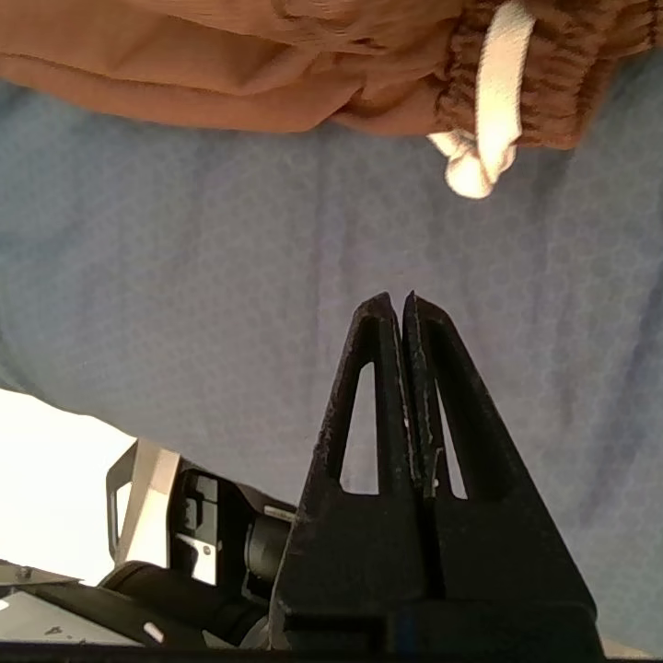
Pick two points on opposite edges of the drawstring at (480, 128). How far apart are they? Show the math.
Real size ~ 4.6 cm
Edge pixels: (450, 186), (529, 39)
Size in pixels = sqrt((529 - 450)**2 + (186 - 39)**2) = 167 px
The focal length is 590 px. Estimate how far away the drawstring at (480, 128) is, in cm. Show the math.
Distance = focal length * real size / size in pixels = 590 * 4.6 / 167 = 16.3 cm
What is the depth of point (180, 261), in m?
0.268
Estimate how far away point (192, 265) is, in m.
0.265
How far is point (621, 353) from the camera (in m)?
0.190
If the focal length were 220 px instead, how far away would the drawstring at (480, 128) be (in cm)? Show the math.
Distance = focal length * real size / size in pixels = 220 * 4.6 / 167 = 6.1 cm
